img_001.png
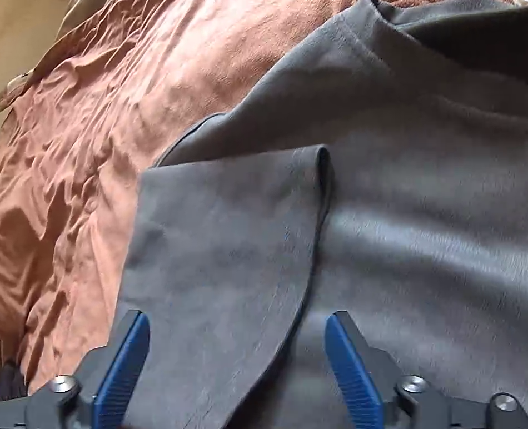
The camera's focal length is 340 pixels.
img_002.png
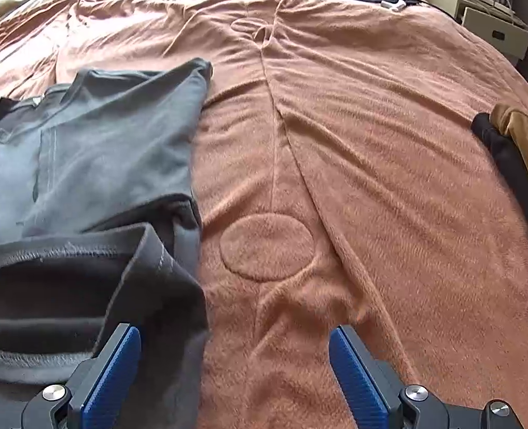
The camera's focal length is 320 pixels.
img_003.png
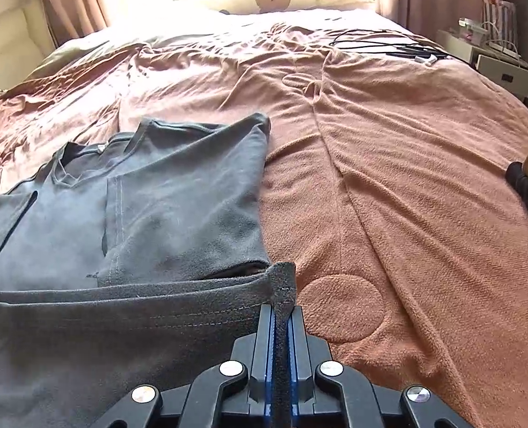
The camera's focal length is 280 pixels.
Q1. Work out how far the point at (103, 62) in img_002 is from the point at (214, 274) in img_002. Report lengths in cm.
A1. approx. 44.3 centimetres

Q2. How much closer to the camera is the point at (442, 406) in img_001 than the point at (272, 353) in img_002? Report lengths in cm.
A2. 11.0 centimetres

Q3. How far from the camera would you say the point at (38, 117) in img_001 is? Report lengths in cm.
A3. approx. 48.8 centimetres

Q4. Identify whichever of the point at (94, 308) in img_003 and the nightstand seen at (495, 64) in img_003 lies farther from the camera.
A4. the nightstand seen at (495, 64) in img_003

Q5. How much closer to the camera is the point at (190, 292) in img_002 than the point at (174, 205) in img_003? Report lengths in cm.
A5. 10.6 centimetres

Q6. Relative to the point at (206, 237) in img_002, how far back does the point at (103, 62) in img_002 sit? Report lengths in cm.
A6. approx. 22.3 centimetres

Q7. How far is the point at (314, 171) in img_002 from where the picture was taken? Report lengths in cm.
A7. approx. 25.8 centimetres

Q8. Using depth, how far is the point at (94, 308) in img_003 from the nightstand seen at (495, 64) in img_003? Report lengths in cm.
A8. approx. 147.1 centimetres

